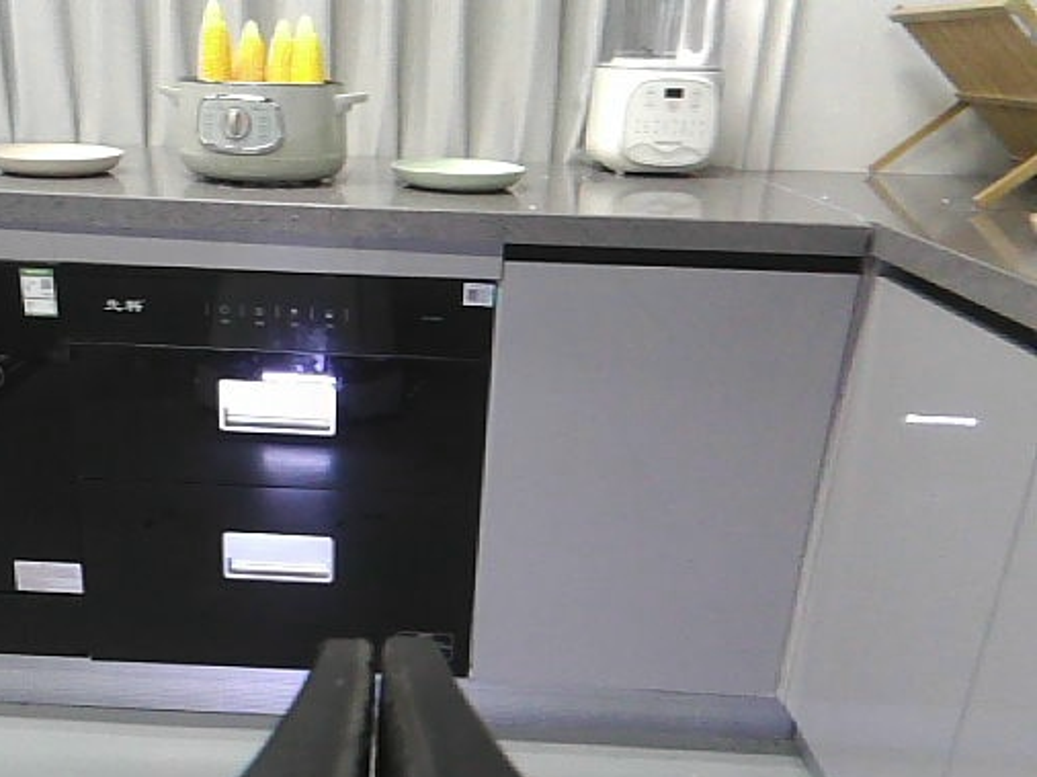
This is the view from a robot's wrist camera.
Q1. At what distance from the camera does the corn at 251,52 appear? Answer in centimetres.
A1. 151.4 centimetres

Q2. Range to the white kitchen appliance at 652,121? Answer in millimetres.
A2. 1636 millimetres

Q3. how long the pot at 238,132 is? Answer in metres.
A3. 0.236 metres

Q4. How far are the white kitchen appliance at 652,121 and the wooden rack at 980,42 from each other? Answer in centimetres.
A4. 46.5 centimetres

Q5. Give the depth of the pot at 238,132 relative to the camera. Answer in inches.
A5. 53.7 inches

